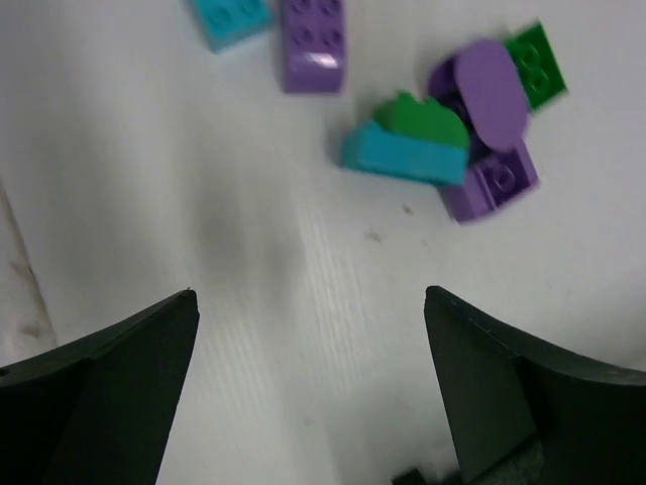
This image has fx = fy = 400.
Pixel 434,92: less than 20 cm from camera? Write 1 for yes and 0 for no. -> 0
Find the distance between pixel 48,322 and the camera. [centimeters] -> 20.1 cm.
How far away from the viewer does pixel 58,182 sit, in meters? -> 0.197 m.
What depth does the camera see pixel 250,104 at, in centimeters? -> 21.8 cm.
